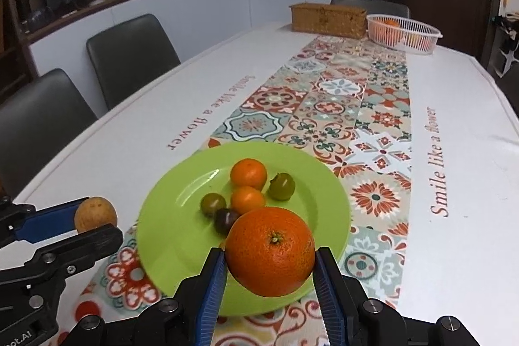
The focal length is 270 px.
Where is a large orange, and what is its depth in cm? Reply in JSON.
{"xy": [269, 246], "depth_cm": 11.1}
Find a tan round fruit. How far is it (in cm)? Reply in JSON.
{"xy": [96, 211], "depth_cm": 13.5}
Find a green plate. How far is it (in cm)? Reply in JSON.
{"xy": [176, 238], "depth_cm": 26.2}
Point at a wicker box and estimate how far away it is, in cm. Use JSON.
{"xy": [313, 18], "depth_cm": 79.6}
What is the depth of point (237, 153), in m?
0.337
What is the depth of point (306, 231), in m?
0.123
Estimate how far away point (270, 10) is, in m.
1.684
